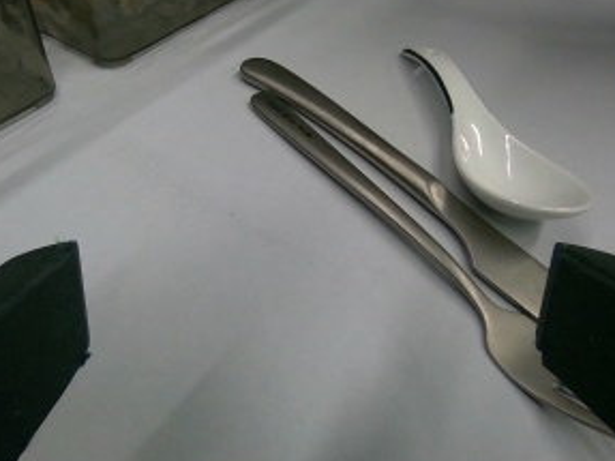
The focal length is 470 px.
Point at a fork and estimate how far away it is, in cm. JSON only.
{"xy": [515, 354], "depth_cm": 13.5}
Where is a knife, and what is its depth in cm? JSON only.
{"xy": [511, 271], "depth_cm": 15.3}
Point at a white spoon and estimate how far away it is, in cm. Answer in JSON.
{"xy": [521, 183], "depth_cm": 17.4}
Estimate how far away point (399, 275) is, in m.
0.15
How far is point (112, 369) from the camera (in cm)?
12.5
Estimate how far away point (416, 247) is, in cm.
15.9
